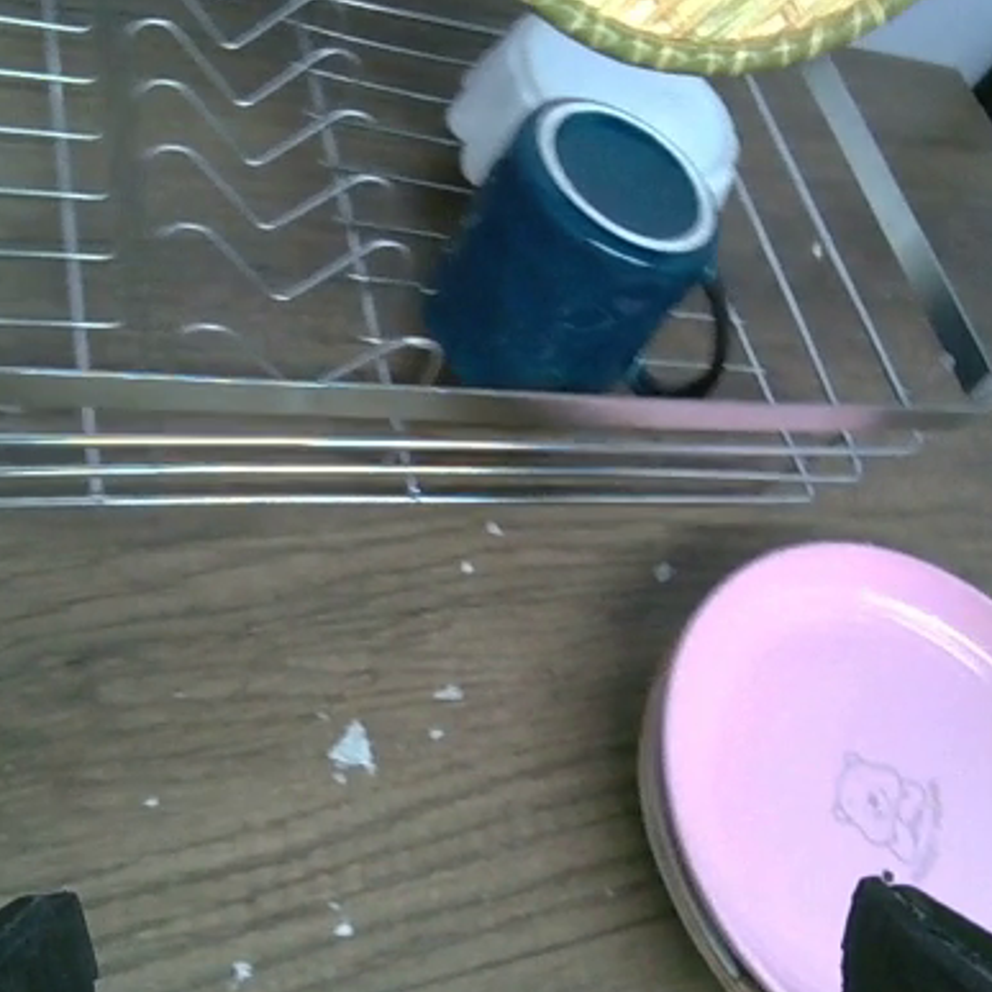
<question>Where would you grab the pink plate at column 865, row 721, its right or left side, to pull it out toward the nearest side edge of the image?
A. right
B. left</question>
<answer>A.</answer>
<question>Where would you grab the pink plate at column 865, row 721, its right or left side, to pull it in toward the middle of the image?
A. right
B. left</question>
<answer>B.</answer>
